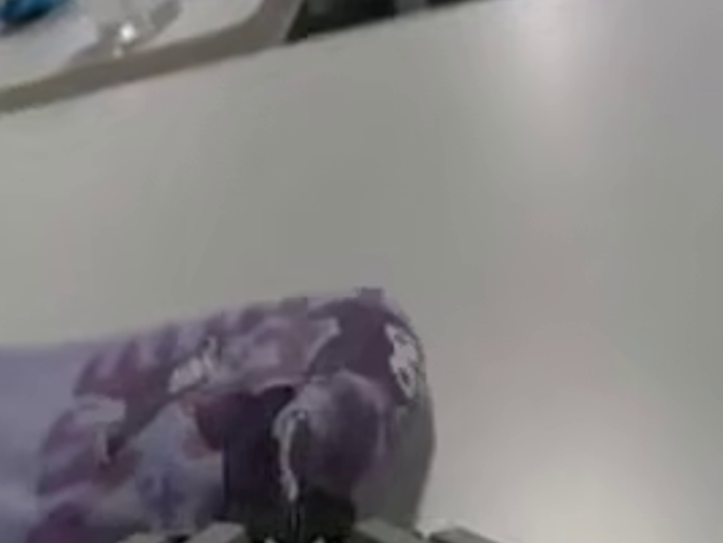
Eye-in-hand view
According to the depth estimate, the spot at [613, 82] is 430 mm from the camera.
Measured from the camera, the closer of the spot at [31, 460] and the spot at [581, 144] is the spot at [31, 460].
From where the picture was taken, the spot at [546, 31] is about 494 mm away.
